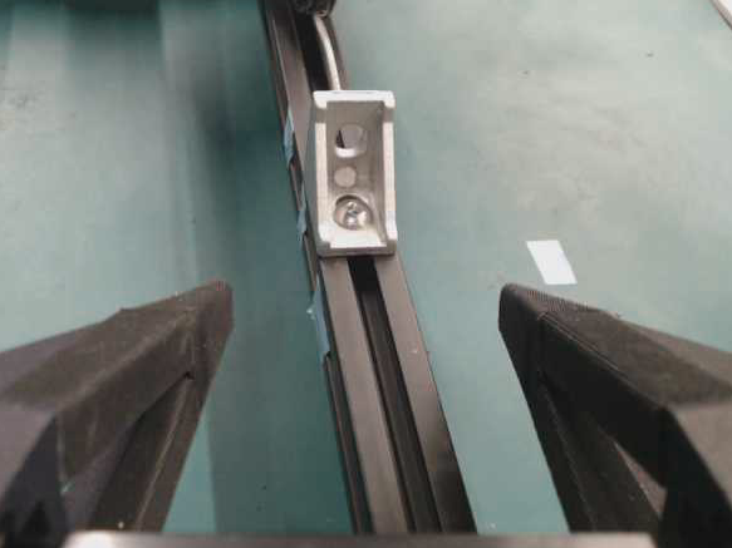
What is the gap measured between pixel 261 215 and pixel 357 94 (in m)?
0.07

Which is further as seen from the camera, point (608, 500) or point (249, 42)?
point (249, 42)

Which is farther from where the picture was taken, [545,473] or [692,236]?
[692,236]

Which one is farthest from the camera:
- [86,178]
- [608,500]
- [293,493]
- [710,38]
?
[710,38]

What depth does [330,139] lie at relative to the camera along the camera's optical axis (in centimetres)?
19.0

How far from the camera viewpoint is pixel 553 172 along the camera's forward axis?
0.897 ft

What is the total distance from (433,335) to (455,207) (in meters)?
0.05

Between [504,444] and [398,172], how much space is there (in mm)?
101

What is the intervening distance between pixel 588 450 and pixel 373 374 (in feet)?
0.17

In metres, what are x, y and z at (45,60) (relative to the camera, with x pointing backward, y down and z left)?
(-0.278, -0.076, 0.113)

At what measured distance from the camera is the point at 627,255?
25.2 centimetres

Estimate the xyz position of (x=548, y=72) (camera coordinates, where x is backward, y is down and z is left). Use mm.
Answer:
(-313, -79, -71)

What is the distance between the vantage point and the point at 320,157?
0.19 meters

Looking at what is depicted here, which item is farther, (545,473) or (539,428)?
(545,473)

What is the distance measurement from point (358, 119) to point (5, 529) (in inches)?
4.94

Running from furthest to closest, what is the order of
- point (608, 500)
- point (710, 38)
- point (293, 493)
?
point (710, 38), point (293, 493), point (608, 500)

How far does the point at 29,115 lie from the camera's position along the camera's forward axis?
25.8 centimetres

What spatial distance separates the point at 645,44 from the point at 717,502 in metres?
0.28

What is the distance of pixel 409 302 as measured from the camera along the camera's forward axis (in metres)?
0.18

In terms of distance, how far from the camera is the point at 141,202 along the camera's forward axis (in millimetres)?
240

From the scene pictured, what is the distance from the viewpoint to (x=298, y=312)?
22.0 cm

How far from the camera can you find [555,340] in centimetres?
12.7

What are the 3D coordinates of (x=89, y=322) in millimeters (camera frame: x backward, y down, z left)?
(-209, 13, 73)
